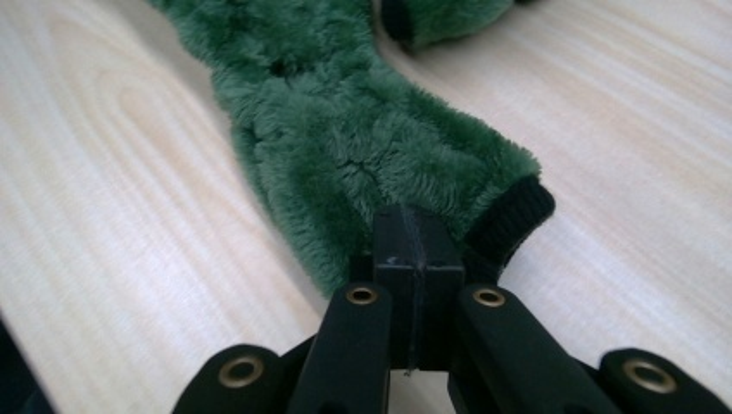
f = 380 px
What's the range from the camera to pixel column 97, row 95? Give it in centimeters. Answer: About 14.2 centimetres
What's the range from the camera to pixel column 52, row 104? Give it in centimeters. Answer: About 14.2 centimetres
What's the range from the camera to pixel column 114, row 73? Give it in centimeters. Answer: About 14.5 centimetres
What's the range from the camera to pixel column 470, row 351? Give it in centimeters. Answer: About 6.1 centimetres
What's the range from the camera to pixel column 610, row 131? Give it in centimeters. Answer: About 12.3 centimetres
What's the range from the camera to pixel column 107, row 342? Give it in centimeters. Answer: About 11.2 centimetres
pixel column 25, row 131 further than 30 centimetres from cam
(Y/N) Answer: N
dist pixel column 470, row 351 to pixel column 610, row 131? Give it in centimeters. Answer: About 10.1 centimetres
